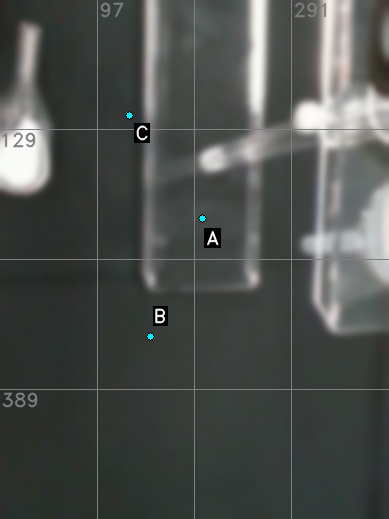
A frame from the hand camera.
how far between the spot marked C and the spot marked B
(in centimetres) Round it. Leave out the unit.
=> 16
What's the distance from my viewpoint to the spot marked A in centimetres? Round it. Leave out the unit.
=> 38
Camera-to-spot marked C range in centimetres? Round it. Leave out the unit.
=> 35
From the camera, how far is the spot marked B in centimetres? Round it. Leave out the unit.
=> 37
